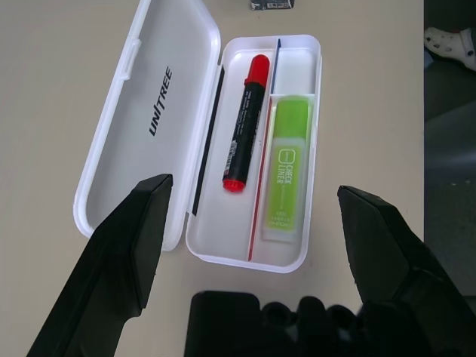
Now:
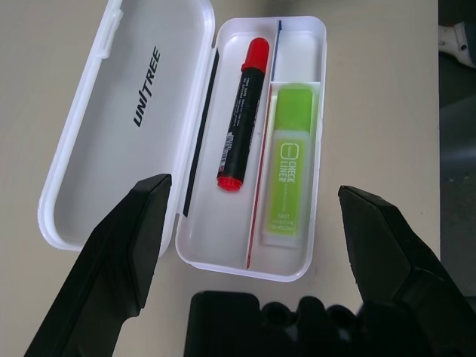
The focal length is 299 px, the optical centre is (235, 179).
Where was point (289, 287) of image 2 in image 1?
[286, 278]
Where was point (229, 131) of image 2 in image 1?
[233, 139]
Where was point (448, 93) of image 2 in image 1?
[455, 99]
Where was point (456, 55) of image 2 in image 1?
[463, 61]
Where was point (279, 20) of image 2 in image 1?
[278, 38]
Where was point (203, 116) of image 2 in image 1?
[210, 126]
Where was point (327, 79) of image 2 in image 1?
[322, 91]
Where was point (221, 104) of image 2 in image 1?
[226, 115]
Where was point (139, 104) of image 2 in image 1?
[154, 116]
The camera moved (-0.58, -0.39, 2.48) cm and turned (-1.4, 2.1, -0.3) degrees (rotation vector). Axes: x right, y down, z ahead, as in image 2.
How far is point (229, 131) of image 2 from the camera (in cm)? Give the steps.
Same point in image 1: (233, 139)
Lens distortion: small
With the camera's turn undone = (233, 139) rotated by (1.4, -2.1, 0.3) degrees = (222, 131)
Disparity in x = 222 − 229 = -7 px, too small to triangulate
Estimated depth ≈ 21.2 cm
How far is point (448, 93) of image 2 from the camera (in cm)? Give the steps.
Same point in image 1: (455, 99)
Lens distortion: small
With the camera's turn undone = (455, 99) rotated by (1.4, -2.1, 0.3) degrees = (440, 94)
Disparity in x = 440 − 448 = -8 px, too small to triangulate
Estimated depth ≈ 96.3 cm
